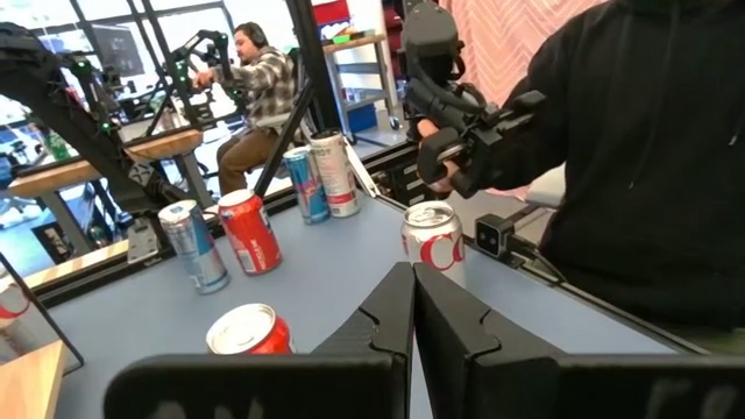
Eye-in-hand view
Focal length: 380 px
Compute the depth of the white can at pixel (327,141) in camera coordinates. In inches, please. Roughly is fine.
roughly 25 inches
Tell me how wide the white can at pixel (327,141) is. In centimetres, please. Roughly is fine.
roughly 5 centimetres
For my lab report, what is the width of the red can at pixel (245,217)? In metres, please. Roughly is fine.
roughly 0.06 metres
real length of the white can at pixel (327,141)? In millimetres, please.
roughly 158 millimetres
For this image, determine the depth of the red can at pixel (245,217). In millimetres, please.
roughly 543 millimetres
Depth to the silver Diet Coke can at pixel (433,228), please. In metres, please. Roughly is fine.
roughly 0.38 metres
